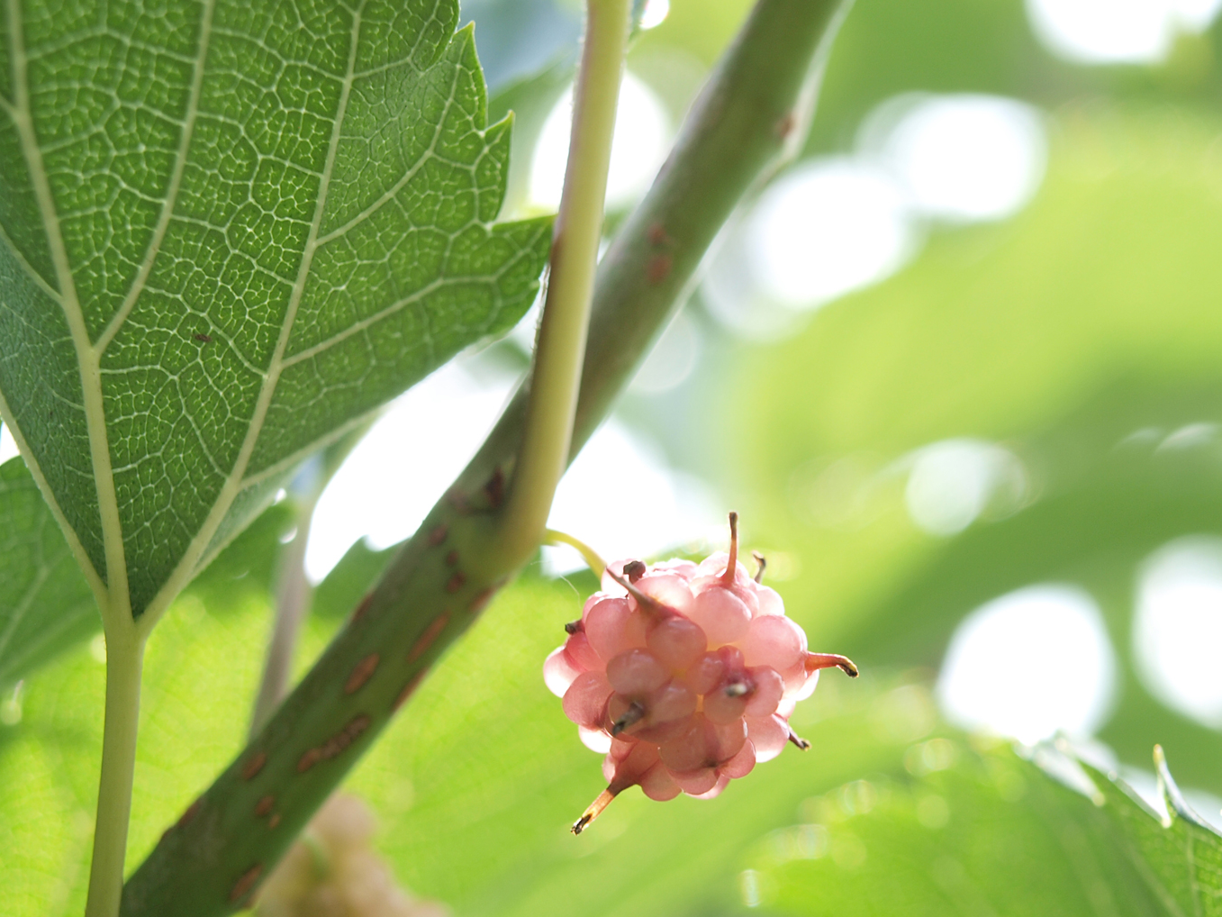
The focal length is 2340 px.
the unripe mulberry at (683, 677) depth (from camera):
98 millimeters.
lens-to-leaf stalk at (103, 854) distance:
95 millimeters.
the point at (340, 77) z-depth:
93 millimeters.
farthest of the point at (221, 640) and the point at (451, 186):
The point at (221, 640).
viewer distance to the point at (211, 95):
93 millimeters.
